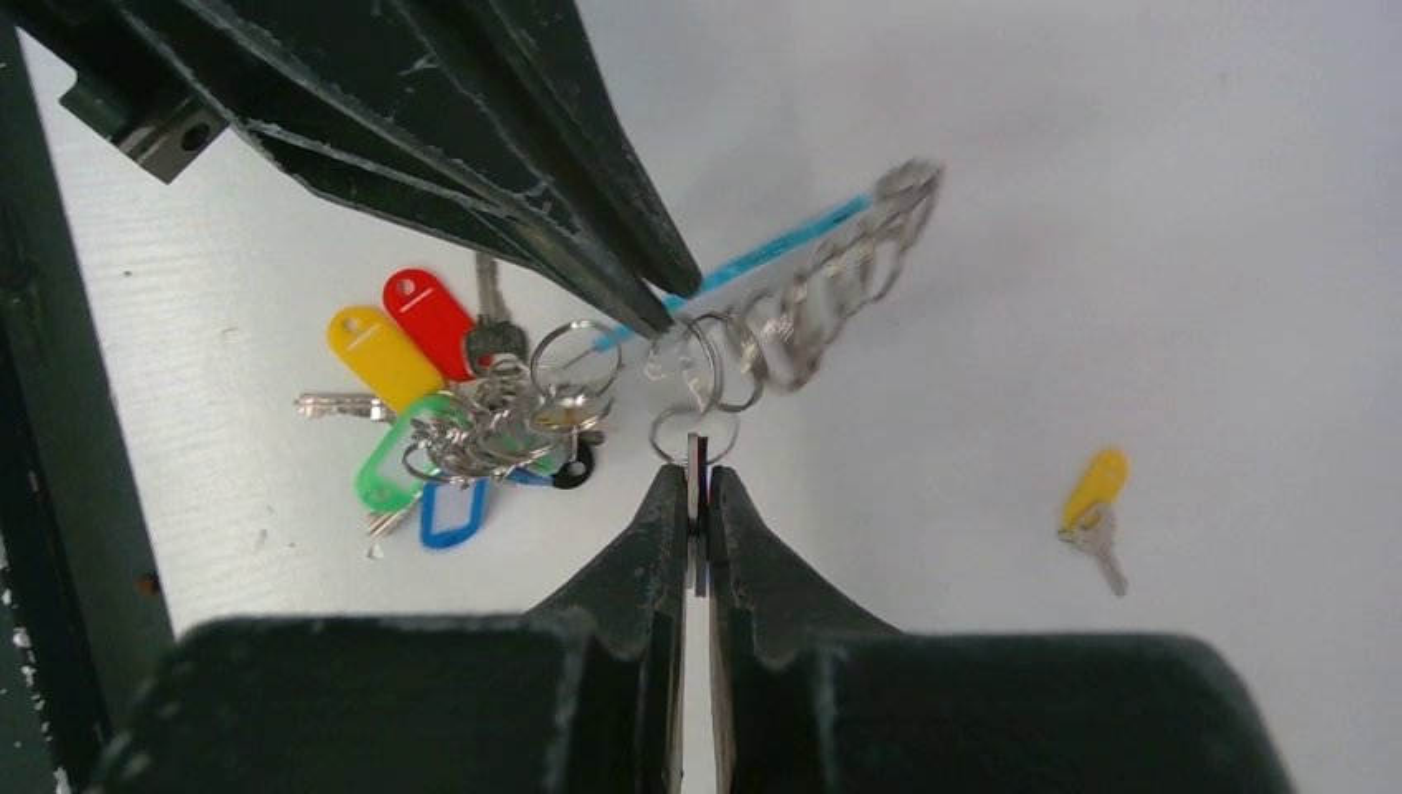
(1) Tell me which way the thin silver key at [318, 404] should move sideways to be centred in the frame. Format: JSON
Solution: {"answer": "right"}
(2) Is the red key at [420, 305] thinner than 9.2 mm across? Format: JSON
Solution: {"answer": false}
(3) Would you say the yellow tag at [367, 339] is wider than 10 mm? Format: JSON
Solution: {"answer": true}
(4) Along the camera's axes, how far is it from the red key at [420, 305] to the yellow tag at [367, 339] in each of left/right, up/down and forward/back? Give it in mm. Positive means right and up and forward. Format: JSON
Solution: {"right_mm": -18, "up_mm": -13, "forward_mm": -5}
